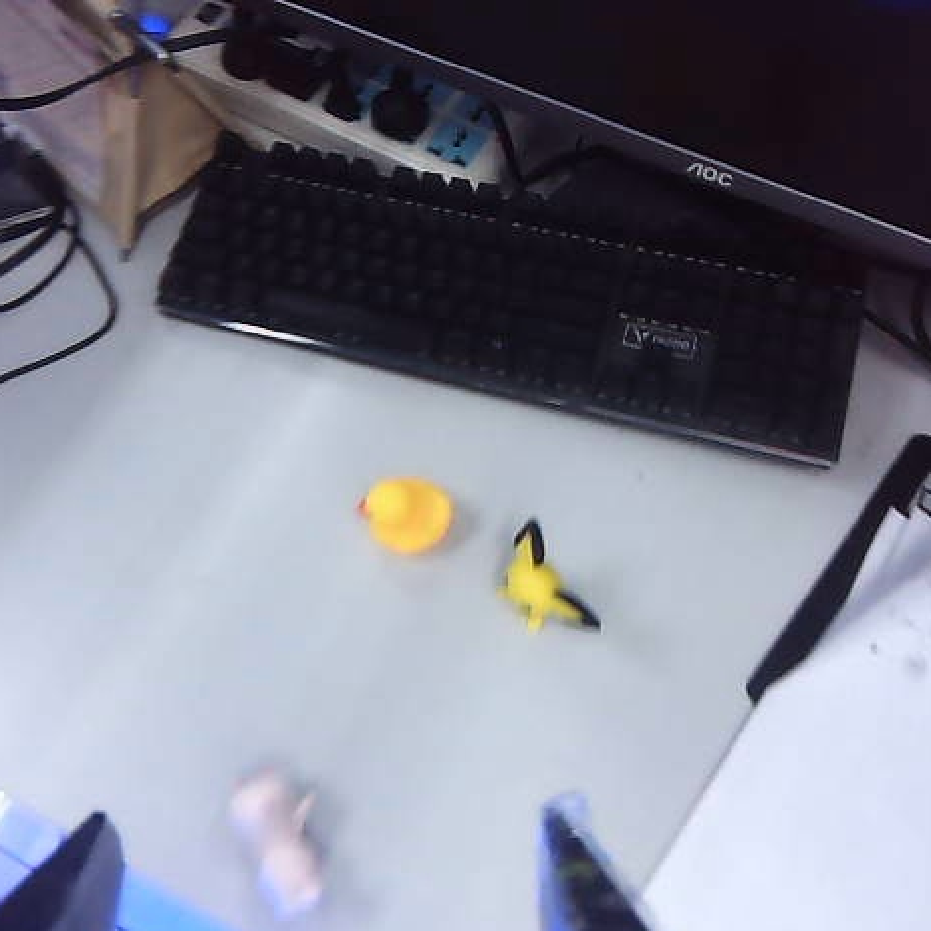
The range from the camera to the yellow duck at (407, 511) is 20.1 inches.
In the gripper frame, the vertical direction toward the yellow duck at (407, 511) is down.
